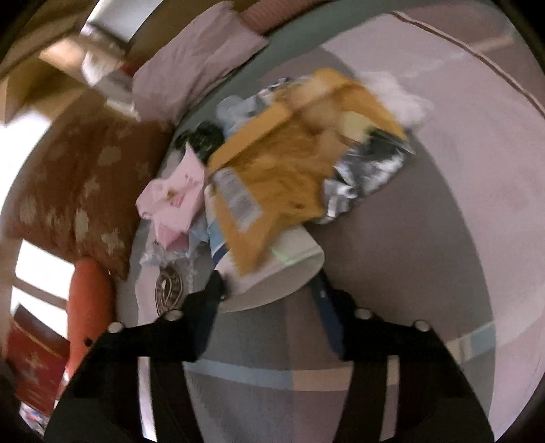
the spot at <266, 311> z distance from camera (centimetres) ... 13.6
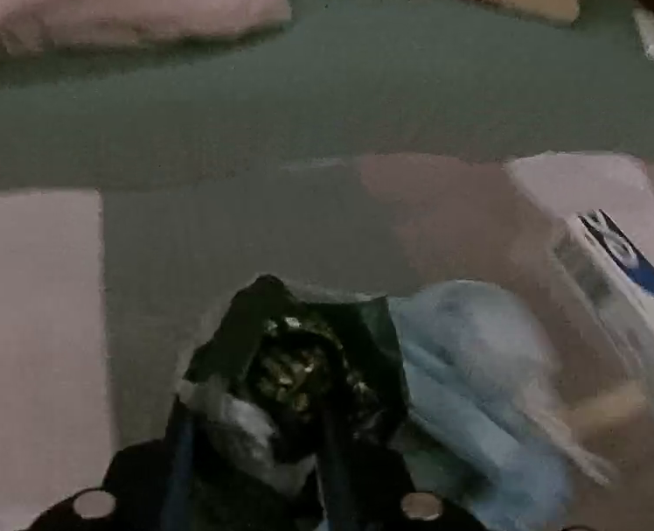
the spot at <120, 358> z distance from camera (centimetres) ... 20.7
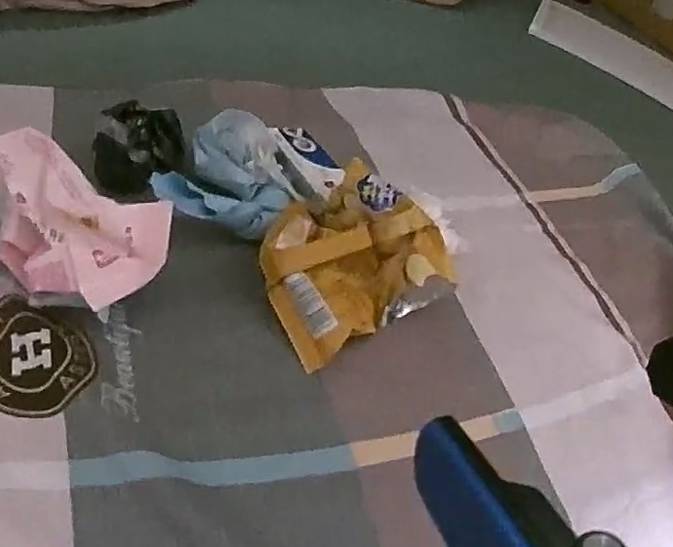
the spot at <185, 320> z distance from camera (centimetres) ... 34.9
